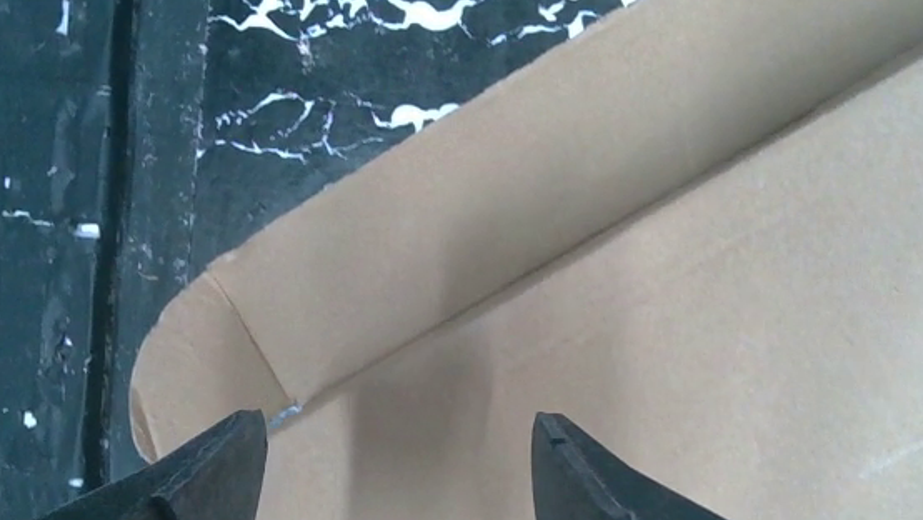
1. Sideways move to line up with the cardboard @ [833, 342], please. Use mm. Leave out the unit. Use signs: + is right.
+104
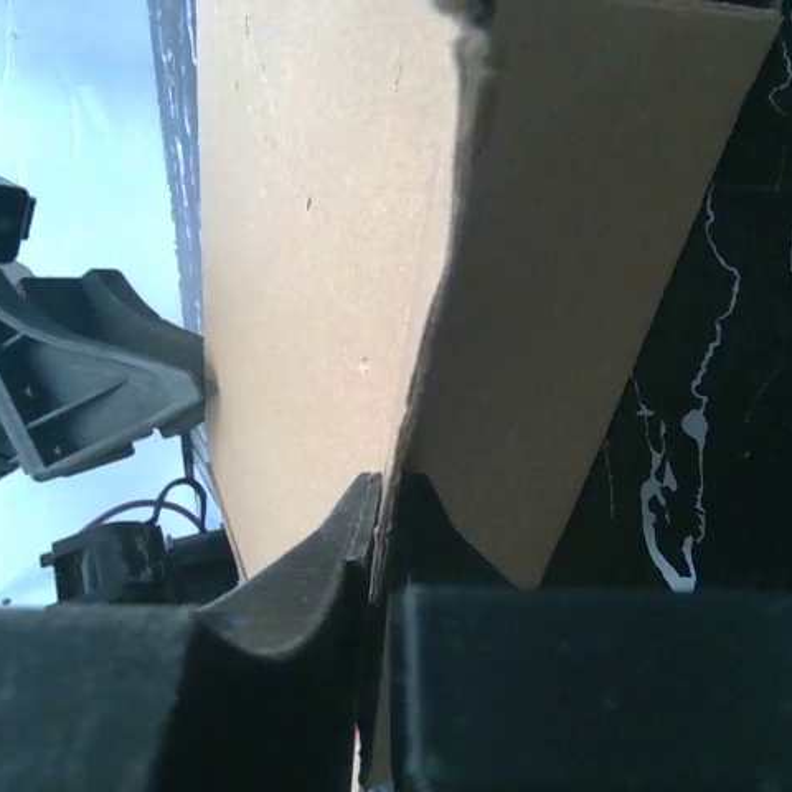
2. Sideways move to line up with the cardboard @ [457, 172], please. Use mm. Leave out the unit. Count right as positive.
+13
